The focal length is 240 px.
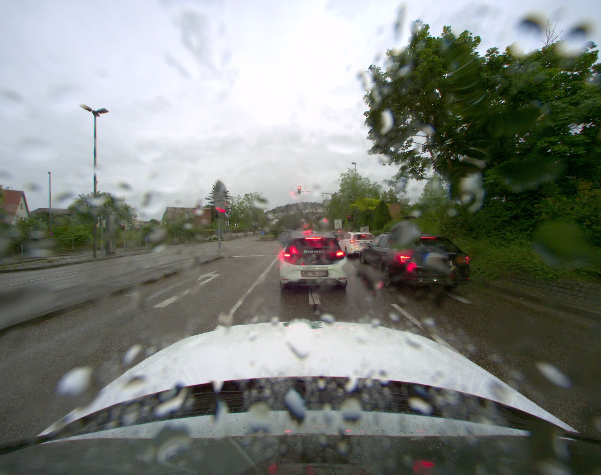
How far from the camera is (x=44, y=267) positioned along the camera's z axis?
12.0 meters

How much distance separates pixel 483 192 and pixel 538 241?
2.22 metres

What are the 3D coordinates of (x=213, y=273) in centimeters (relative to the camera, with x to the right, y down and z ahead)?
(-328, 134, 900)

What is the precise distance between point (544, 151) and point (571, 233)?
246 cm

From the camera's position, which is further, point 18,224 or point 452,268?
point 18,224

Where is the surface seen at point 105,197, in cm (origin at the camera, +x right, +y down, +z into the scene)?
(-5415, -1088, 6572)

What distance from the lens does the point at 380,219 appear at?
83.6ft

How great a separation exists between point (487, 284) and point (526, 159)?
452 cm

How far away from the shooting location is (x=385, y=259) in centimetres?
619

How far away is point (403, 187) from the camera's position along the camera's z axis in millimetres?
15338

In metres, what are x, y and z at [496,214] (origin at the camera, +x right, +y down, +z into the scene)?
(7.01, -0.84, 8.61)

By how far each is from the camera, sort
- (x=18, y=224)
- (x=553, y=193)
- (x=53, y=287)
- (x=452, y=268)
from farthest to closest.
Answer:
(x=18, y=224) > (x=553, y=193) > (x=53, y=287) > (x=452, y=268)

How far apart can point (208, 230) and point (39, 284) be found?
4175 cm

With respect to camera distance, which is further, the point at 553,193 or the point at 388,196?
the point at 388,196

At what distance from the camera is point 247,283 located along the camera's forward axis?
279 inches

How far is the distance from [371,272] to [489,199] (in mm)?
5466

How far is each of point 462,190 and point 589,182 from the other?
13.3 feet

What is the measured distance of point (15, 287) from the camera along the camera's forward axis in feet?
24.1

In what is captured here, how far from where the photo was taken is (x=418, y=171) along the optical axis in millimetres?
15129

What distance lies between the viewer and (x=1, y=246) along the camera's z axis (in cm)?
2931

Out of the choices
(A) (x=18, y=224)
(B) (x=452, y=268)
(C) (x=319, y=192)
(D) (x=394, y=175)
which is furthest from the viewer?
(A) (x=18, y=224)

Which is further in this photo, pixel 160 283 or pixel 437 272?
pixel 160 283

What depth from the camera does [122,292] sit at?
6.19m
